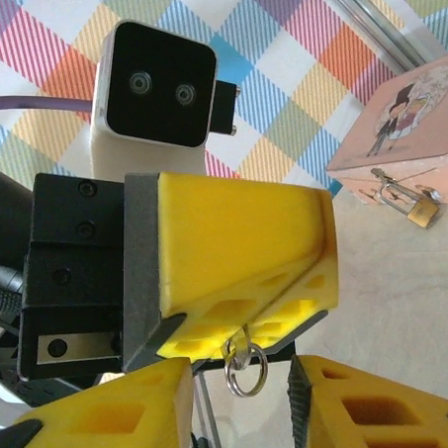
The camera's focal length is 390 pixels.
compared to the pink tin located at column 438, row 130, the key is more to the left in this shot.
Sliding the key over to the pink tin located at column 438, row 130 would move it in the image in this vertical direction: up.
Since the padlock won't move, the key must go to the right in the image to meet it.
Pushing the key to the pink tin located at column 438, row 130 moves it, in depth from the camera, farther
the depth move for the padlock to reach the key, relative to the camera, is closer
